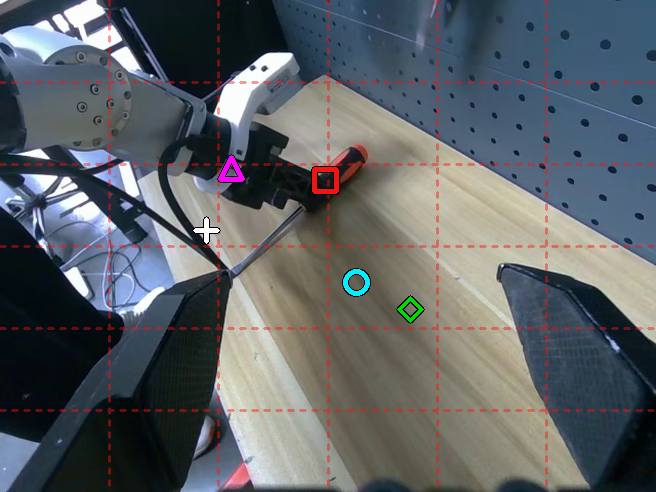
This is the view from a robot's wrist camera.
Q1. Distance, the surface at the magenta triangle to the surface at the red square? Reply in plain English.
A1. I'd say 10.4 cm.

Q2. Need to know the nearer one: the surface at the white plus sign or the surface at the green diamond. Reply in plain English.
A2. The surface at the green diamond sits closer.

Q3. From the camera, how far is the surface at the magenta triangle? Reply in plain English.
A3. Around 30.5 cm.

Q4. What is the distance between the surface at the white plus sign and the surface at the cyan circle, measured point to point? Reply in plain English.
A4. Just about 18.4 cm.

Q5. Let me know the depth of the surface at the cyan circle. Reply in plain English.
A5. It's 32.9 cm away.

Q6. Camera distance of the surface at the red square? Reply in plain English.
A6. Around 38.1 cm.

